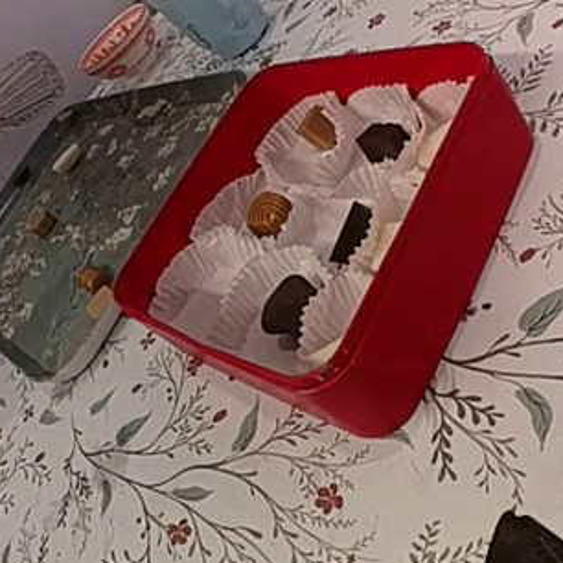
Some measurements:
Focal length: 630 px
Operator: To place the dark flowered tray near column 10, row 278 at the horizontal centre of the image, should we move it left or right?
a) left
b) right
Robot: b
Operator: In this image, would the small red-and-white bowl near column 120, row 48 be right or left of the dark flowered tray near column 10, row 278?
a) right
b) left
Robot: a
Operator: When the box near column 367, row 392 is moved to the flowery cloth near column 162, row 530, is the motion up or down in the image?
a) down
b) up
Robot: a
